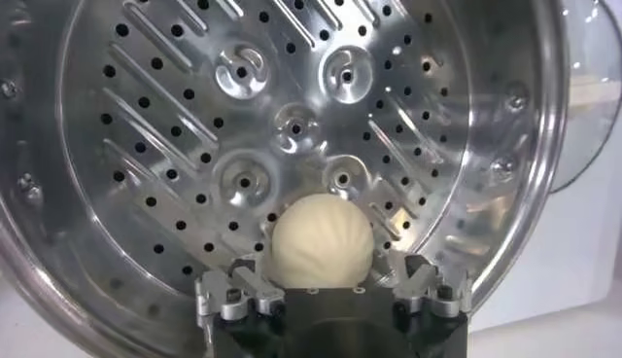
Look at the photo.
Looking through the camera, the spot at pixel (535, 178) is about 8 in away.
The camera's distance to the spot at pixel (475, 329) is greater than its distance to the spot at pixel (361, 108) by 10 in.
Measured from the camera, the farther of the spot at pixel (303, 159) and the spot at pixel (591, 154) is the spot at pixel (591, 154).
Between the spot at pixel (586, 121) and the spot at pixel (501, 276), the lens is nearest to the spot at pixel (501, 276).
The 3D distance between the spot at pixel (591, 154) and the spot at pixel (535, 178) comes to 15 in.
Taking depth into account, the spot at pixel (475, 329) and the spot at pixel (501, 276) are 14 in apart.
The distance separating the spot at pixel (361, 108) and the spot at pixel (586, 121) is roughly 15 in.
